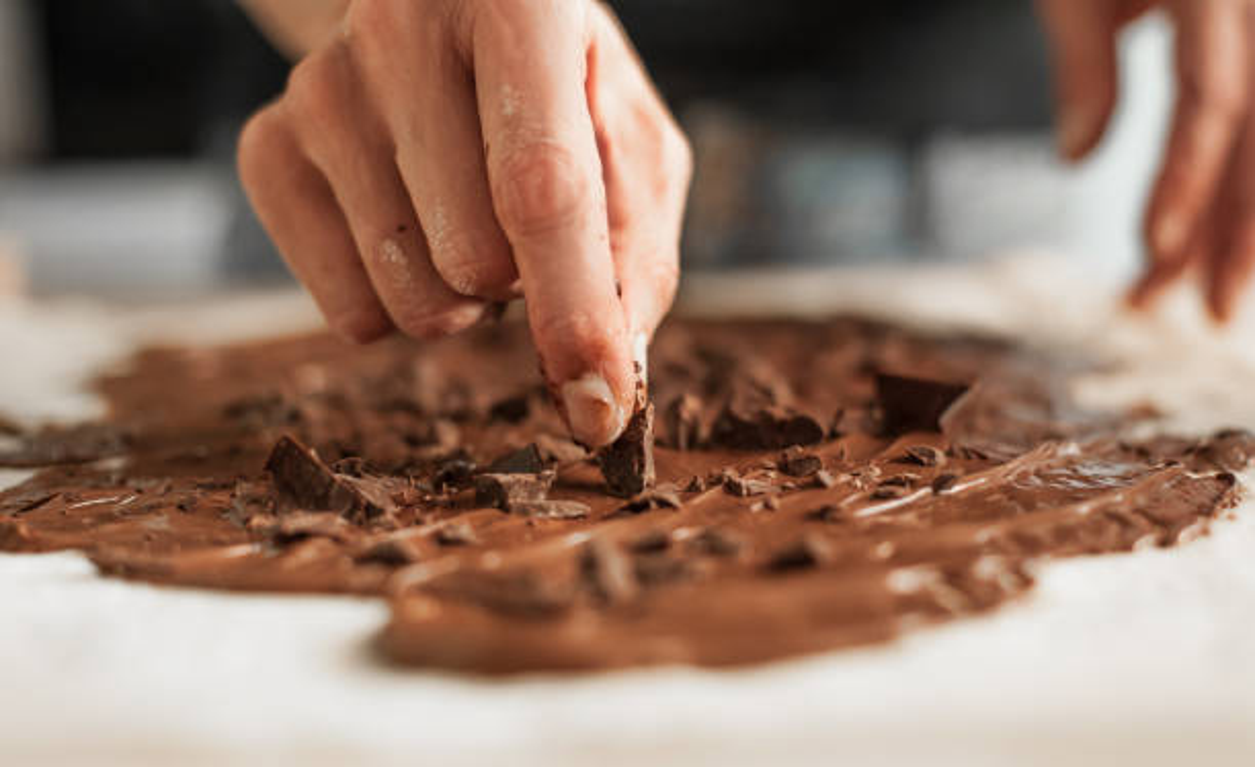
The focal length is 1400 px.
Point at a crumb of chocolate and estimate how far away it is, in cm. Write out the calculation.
Pixel: (630, 456)
Opposite edges: (618, 495), (649, 402)
Size in pixels = sqrt((649 - 618)**2 + (495 - 402)**2) = 98 px
Actual size ~ 2.0 cm
Distance = focal length * actual size / size in pixels = 1400 * 2.0 / 98 = 28.6 cm
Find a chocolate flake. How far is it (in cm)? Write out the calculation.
Pixel: (550, 509)
Opposite edges: (509, 507), (589, 509)
Size in pixels = sqrt((589 - 509)**2 + (509 - 507)**2) = 80 px
Actual size ~ 1.5 cm
Distance = focal length * actual size / size in pixels = 1400 * 1.5 / 80 = 26.2 cm
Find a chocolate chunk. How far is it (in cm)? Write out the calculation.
Pixel: (314, 482)
Opposite edges: (271, 456), (378, 515)
Size in pixels = sqrt((378 - 271)**2 + (515 - 456)**2) = 122 px
Actual size ~ 2.4 cm
Distance = focal length * actual size / size in pixels = 1400 * 2.4 / 122 = 27.5 cm
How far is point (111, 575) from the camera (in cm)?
25.4
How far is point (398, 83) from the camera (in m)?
0.298
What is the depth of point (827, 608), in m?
0.227
